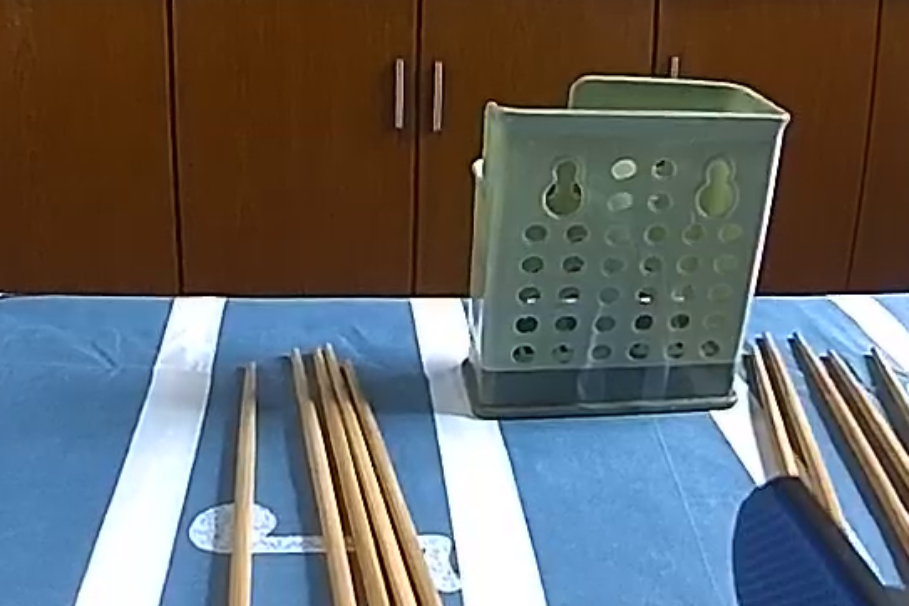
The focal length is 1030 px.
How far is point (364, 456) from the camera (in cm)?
42.1
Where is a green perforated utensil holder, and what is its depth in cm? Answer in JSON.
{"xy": [628, 201], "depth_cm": 42.5}
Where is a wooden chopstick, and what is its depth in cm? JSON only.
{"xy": [312, 429], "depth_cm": 44.4}
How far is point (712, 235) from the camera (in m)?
0.433
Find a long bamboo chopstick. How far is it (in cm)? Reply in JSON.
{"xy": [404, 526], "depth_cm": 37.4}
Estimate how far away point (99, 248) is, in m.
1.674
